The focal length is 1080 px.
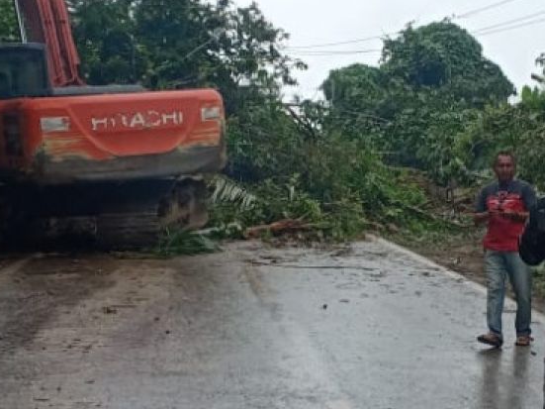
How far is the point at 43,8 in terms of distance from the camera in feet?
52.0

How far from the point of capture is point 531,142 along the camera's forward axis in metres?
20.3

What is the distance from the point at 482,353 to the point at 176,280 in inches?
198

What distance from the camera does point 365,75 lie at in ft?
112

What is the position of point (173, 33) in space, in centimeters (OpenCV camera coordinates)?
(-196, -343, 2213)

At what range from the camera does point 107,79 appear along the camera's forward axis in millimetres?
21064

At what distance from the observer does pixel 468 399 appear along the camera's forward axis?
24.1 feet

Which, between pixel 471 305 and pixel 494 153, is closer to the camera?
pixel 471 305

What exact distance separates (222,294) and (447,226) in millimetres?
8673

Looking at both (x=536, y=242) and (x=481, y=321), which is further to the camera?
(x=481, y=321)

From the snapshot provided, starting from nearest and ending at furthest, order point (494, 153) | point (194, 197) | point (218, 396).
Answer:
point (218, 396)
point (194, 197)
point (494, 153)

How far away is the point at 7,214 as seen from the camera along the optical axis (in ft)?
53.1

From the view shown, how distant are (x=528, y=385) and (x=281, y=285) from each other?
17.5 feet

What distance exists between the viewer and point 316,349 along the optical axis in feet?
29.8

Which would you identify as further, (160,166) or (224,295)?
(160,166)

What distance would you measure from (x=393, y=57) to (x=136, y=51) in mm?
16665

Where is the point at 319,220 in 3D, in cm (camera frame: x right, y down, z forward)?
(81, 27, 1842)

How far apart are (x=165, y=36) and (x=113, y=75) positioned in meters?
1.66

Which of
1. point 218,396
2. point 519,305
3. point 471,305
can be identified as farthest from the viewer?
point 471,305

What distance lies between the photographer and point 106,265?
14353mm

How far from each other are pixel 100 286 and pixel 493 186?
5.20m

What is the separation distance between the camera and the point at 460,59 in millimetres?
35054

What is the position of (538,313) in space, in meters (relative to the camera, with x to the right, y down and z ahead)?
(2.75, 1.12, 10.97)
